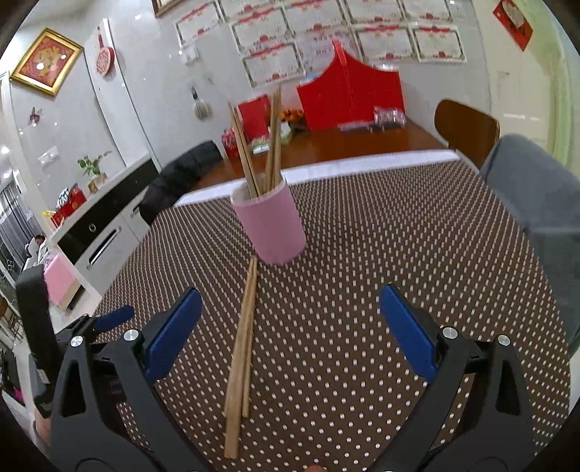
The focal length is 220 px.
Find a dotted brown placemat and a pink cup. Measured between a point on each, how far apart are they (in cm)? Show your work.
Dotted brown placemat: at (335, 387), depth ≈ 16.5 cm
Pink cup: at (270, 222), depth ≈ 28.4 cm
Offset across the image ≈ 16.9 cm
Depth offset = 28.4 - 16.5 = 11.9 cm
Straight-line distance = sqrt(offset across the image^2 + depth offset^2) = sqrt(16.9^2 + 11.9^2) = 20.7 cm
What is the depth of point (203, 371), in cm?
20.9
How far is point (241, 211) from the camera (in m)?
0.277
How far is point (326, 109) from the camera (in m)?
0.783
